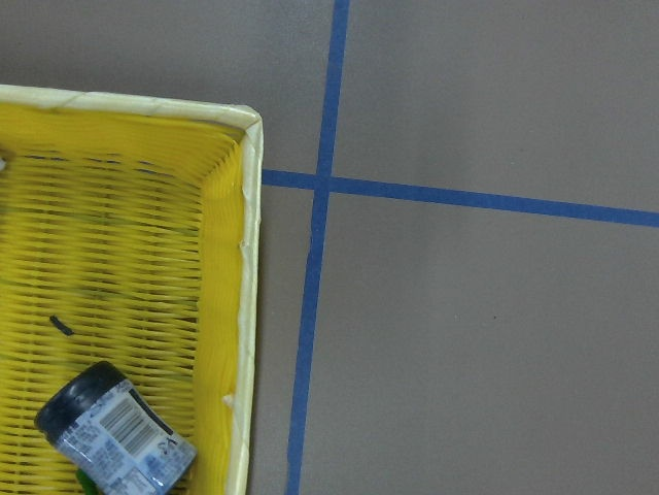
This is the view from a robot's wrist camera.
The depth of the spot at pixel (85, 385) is 25.4 centimetres.
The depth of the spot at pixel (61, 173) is 29.2 centimetres.
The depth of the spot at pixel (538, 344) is 32.5 centimetres.
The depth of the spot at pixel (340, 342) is 31.3 centimetres.
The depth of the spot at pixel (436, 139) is 32.1 centimetres.
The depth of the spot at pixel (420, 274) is 31.9 centimetres.
